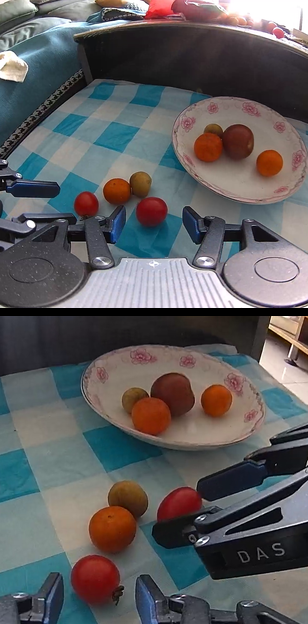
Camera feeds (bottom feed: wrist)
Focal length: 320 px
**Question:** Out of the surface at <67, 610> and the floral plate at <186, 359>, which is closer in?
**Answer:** The surface at <67, 610>

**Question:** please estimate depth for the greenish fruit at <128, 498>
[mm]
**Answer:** 210 millimeters

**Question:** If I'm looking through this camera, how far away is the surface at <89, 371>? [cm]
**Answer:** 30.0 centimeters

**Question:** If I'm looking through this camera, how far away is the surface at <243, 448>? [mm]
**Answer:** 295 millimeters

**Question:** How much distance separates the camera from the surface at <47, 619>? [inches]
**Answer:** 3.6 inches

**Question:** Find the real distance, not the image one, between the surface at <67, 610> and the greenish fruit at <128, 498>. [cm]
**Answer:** 8.3 centimeters

